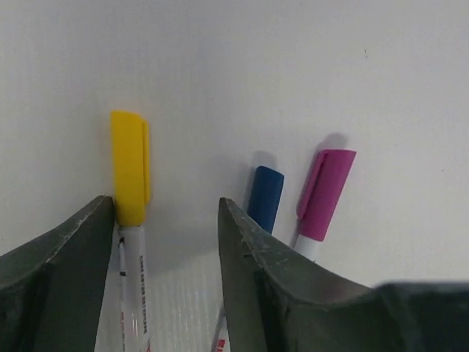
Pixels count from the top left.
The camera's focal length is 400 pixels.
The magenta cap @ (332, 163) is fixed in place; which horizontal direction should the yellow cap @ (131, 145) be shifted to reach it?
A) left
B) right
B
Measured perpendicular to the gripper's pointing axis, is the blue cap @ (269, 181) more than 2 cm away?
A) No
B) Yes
B
